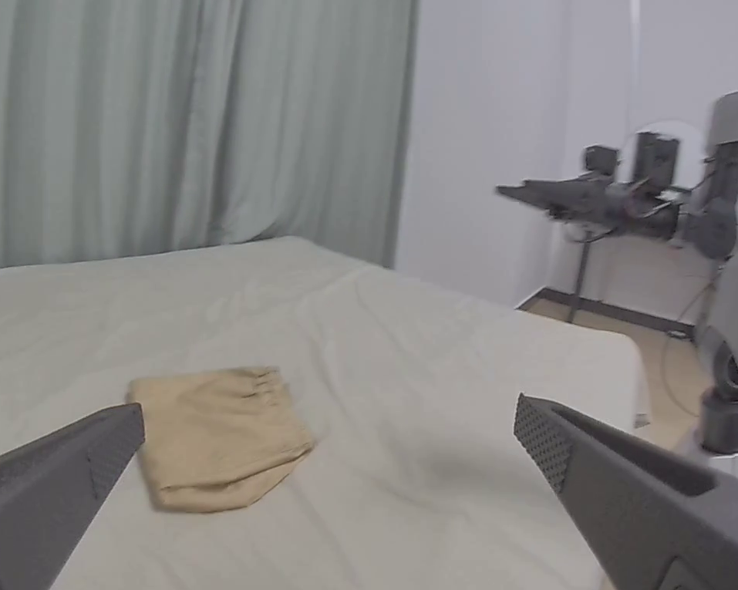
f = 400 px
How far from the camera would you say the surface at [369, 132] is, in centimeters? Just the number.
201.6
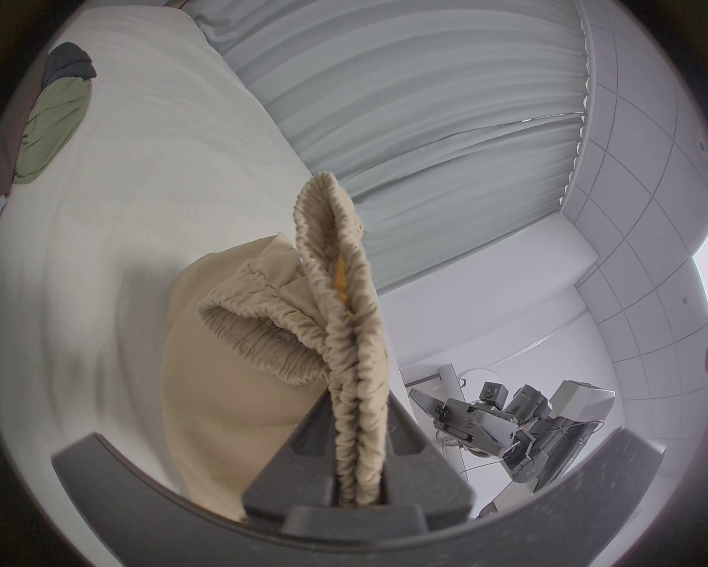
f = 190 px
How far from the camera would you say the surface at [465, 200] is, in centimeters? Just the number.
136.9
